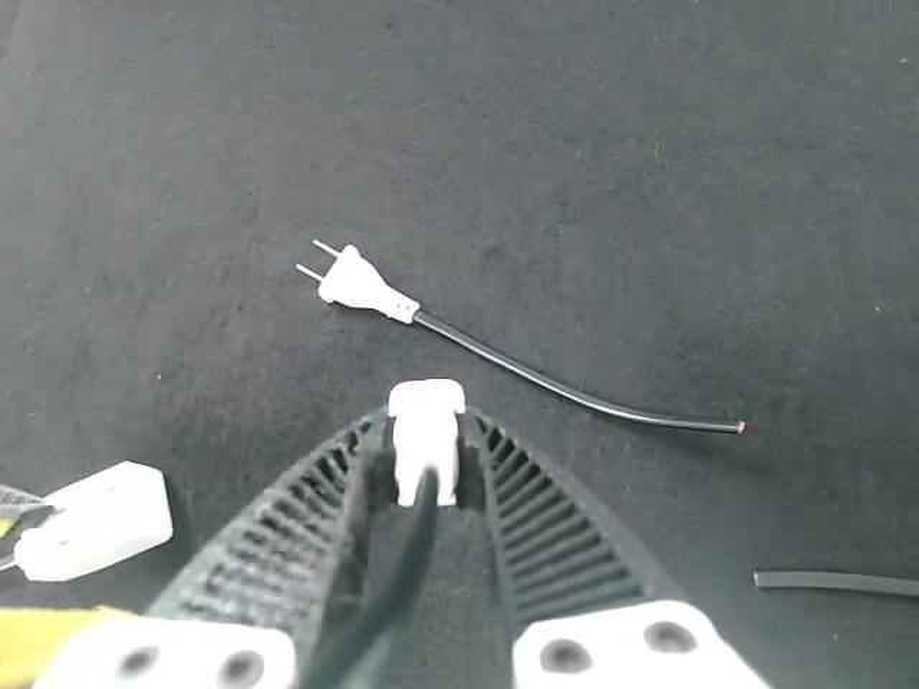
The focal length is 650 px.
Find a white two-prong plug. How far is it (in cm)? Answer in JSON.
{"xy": [427, 450], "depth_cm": 12.4}
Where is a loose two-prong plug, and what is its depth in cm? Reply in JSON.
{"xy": [361, 280], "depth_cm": 26.4}
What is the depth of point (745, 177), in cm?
25.6
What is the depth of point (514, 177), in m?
0.275
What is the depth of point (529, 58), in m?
0.295
